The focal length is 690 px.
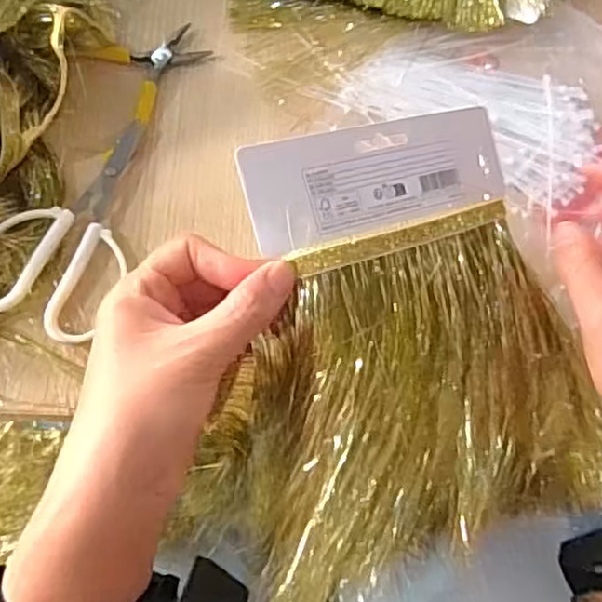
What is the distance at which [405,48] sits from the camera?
0.47 meters

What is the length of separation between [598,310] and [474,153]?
0.11 metres

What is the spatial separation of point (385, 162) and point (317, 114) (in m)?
0.12

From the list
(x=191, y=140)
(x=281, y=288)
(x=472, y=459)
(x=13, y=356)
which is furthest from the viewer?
(x=191, y=140)

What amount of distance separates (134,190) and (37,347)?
0.366ft

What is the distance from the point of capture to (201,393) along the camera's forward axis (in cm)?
29.5

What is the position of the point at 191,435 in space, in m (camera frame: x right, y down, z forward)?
(-0.047, 0.057, 0.303)

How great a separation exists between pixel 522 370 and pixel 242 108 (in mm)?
243

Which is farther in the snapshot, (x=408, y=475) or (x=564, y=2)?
(x=564, y=2)

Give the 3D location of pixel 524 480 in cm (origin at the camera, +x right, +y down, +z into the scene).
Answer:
(11.7, 9.2, 37.8)

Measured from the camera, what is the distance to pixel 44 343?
1.306 ft

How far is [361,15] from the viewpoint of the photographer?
0.47 metres

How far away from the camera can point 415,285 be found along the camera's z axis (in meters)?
0.34

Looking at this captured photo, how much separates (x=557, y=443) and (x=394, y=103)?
0.23 metres

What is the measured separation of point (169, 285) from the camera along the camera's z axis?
0.32 m

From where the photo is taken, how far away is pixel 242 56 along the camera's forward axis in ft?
1.53

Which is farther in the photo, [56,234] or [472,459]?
[56,234]

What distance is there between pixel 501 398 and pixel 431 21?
26.6 centimetres

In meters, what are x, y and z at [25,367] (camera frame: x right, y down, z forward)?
(-0.156, 0.036, 0.394)

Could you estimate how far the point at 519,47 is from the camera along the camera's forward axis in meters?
0.47

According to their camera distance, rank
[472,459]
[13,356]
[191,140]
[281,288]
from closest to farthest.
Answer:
[281,288] → [472,459] → [13,356] → [191,140]

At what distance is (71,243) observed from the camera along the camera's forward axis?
416 mm

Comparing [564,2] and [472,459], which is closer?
[472,459]
